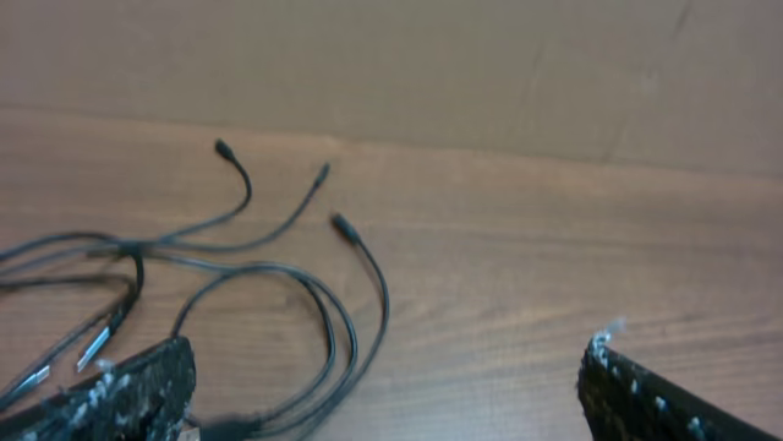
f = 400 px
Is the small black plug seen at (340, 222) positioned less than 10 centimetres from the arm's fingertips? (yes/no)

No

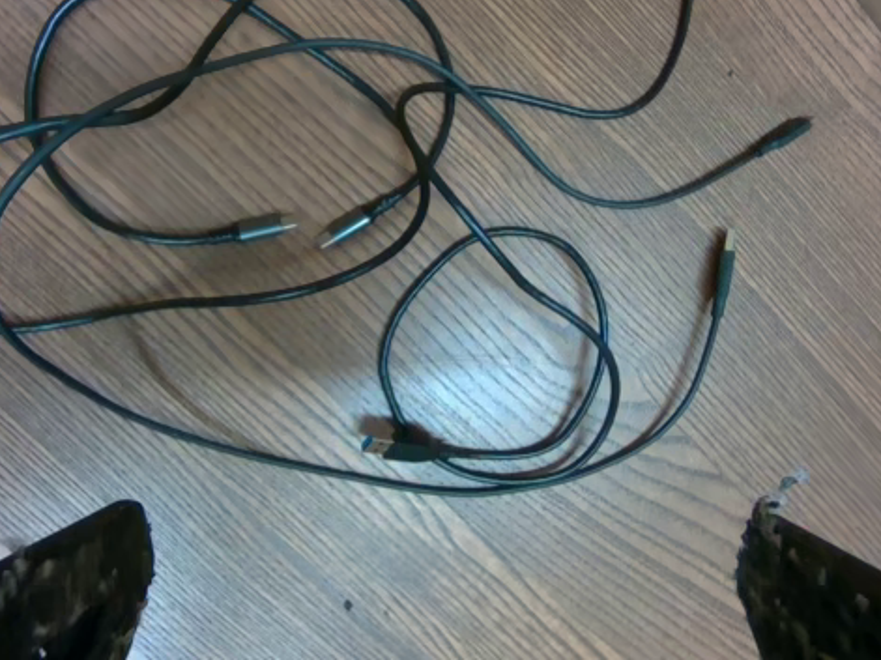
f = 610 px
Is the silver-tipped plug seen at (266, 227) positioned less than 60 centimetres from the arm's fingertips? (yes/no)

Yes

